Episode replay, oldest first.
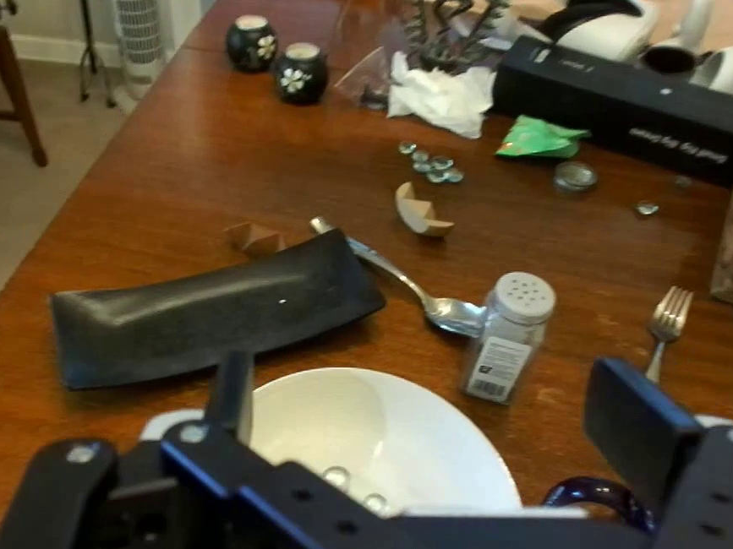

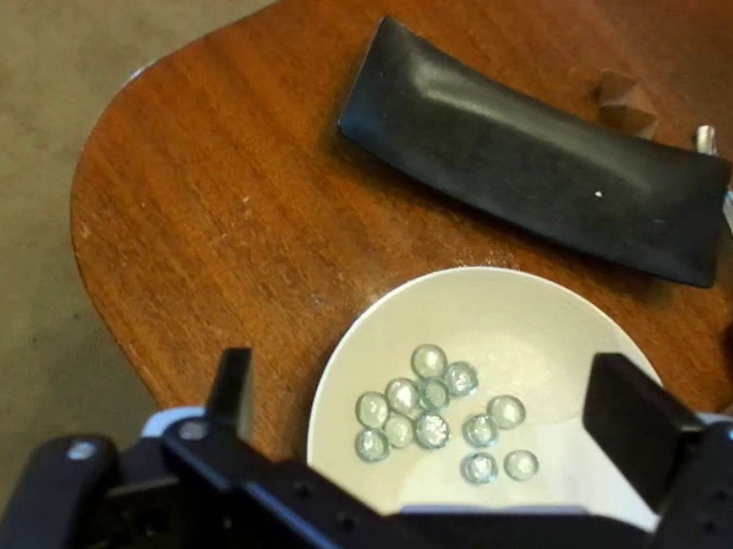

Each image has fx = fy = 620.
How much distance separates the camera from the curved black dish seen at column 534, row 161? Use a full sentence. In camera coordinates, the curved black dish seen at column 534, row 161 has a depth of 41 cm.
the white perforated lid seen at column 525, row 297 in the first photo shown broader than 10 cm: No
